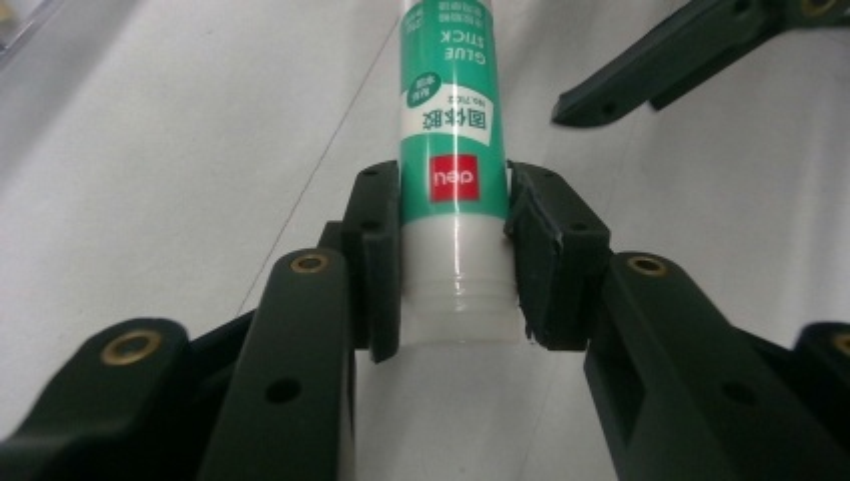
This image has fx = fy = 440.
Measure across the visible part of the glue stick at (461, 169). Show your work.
True size ≈ 2.1 cm
Endpoints: (401, 172), (503, 168)
Size in the image = √((503 - 401)² + (172 - 168)²) = 102 px
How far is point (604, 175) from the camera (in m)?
0.147
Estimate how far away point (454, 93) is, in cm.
8.7
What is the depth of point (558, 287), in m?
0.072
